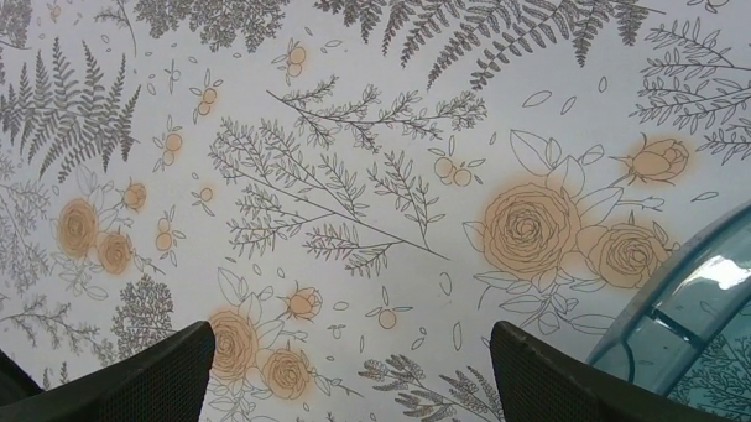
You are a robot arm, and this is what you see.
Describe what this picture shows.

A view from above shows a white surface printed with orange roses and grey fern-like sprigs, with dark gripper fingers at the bottom edge and part of a see-through teal plastic object at the right.

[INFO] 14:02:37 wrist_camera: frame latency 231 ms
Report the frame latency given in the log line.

The frame latency is 231 ms.

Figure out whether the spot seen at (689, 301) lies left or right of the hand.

right

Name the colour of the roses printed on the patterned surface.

The printed roses are a pale orange.

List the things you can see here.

I can see a floral-patterned surface, part of a see-through teal plastic object and dark gripper fingers.

